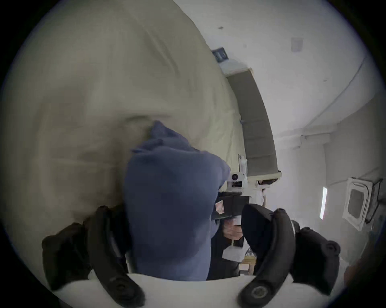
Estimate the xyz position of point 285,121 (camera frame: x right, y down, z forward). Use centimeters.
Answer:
(264.6, -94.2, 248.8)

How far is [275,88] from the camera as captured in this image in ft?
4.21

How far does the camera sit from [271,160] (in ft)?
2.70

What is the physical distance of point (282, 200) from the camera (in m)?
2.79

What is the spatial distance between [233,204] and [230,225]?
0.11 m

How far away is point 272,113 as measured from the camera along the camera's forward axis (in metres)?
2.12

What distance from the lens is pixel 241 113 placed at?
0.94 metres

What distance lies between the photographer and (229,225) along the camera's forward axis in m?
0.23

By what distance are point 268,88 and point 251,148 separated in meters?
1.23

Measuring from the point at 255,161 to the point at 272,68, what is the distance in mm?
1193

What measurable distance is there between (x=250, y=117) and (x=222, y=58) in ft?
2.27

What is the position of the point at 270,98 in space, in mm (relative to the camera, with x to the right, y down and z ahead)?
(1364, -994, 1571)

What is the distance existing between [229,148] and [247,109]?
700 mm

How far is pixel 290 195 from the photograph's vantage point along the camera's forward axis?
8.950 ft

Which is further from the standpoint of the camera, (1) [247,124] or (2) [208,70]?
(1) [247,124]

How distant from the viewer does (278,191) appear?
2.97m

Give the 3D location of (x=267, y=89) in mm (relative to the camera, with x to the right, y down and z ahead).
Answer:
(1153, -1014, 1340)

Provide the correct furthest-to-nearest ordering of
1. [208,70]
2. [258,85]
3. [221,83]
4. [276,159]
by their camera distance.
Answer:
[258,85] → [276,159] → [221,83] → [208,70]

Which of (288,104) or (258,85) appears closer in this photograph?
(258,85)

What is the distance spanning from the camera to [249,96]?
0.93 metres

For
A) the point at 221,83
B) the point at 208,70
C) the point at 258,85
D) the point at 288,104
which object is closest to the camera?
the point at 208,70

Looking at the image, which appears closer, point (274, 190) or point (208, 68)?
point (208, 68)

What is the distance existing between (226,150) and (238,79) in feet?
3.38
